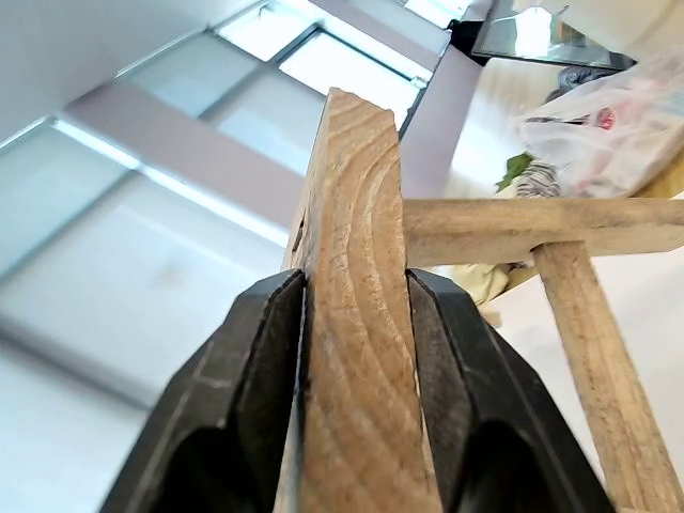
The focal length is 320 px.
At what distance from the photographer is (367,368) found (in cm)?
7.8

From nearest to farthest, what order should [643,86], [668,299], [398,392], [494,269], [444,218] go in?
[398,392]
[444,218]
[668,299]
[643,86]
[494,269]

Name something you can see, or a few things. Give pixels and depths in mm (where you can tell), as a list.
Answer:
- leg (593, 352)
- crossbar (534, 227): 141 mm

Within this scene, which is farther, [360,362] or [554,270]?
[554,270]

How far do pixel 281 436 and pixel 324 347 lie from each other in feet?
0.069

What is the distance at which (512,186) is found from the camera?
1.784ft

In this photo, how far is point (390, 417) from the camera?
2.87 inches

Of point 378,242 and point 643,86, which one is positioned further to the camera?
point 643,86

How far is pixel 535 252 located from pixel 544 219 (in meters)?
0.017

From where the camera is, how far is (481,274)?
20.14 inches

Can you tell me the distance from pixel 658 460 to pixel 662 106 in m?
0.371

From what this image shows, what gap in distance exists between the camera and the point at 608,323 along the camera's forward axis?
0.138 meters

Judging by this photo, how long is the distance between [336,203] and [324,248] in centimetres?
1.7

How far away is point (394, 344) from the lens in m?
0.080

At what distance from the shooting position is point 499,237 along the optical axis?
5.45 inches

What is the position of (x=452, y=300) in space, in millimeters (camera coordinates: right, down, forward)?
(23, 8, 72)

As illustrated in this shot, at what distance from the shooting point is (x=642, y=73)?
0.339 meters

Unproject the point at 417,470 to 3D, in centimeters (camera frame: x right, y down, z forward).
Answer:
(1.4, 4.3, 6.9)
